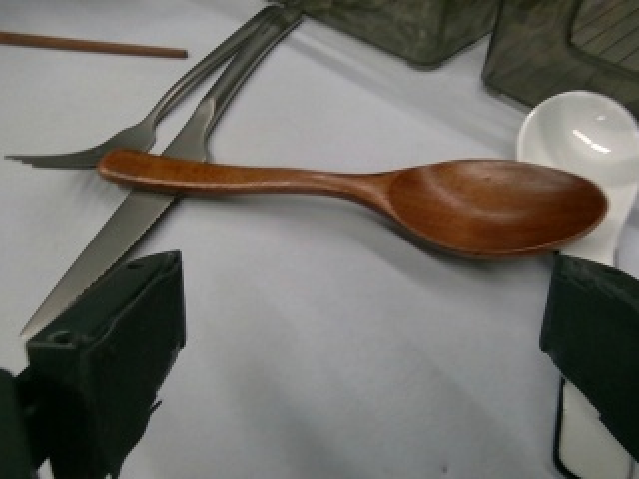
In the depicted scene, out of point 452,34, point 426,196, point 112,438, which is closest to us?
point 112,438

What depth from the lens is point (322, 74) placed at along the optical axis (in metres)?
0.23

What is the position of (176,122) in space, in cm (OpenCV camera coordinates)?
(-6.9, -5.7, 21.1)

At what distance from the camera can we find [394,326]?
0.443ft

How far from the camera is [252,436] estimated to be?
0.387 feet

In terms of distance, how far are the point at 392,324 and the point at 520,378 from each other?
0.04m

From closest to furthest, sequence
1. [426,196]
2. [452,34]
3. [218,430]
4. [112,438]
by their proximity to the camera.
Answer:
1. [112,438]
2. [218,430]
3. [426,196]
4. [452,34]

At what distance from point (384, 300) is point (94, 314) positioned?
0.310ft

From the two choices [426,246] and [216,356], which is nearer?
[216,356]

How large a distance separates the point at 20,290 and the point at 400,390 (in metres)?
0.14

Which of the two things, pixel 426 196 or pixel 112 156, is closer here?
pixel 426 196

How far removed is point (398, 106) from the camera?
0.20m

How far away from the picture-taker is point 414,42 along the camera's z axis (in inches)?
8.50

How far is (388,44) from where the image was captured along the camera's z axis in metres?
0.23

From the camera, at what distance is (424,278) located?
145 millimetres

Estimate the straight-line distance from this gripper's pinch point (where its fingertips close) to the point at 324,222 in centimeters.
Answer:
5.4

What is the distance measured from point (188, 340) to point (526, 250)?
10.8 centimetres

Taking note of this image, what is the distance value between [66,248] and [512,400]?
0.16m

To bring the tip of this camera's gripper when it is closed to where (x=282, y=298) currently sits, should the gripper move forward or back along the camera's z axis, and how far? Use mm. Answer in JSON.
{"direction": "forward", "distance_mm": 32}

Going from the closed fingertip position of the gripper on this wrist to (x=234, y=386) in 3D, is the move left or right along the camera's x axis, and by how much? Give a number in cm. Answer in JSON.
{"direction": "left", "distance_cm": 3.4}

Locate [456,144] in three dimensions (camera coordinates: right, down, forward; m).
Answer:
(0.058, -0.041, 0.185)

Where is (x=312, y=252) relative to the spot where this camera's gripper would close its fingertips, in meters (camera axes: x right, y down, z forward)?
(-0.011, -0.002, 0.043)

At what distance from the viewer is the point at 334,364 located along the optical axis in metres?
0.13

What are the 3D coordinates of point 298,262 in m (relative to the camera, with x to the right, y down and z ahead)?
(-0.007, 0.008, 0.153)

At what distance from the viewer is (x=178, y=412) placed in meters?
0.12

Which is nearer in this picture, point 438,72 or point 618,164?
point 618,164

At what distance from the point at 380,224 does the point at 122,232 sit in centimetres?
9.5
